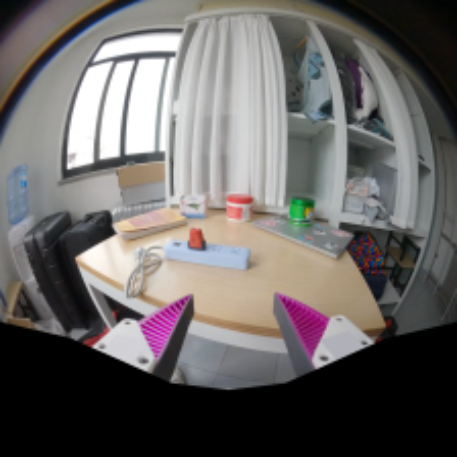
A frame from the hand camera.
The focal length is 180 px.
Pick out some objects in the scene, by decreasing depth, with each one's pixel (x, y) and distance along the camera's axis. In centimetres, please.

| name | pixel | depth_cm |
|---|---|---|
| cardboard box | [145, 182] | 97.9 |
| colorful bag | [364, 249] | 75.7 |
| small white box | [190, 207] | 68.0 |
| white curtain | [231, 129] | 67.7 |
| red and white canister | [239, 209] | 63.3 |
| book | [162, 219] | 60.1 |
| green plastic jar | [300, 209] | 55.6 |
| gray laptop | [329, 241] | 45.4 |
| white power strip | [217, 256] | 36.3 |

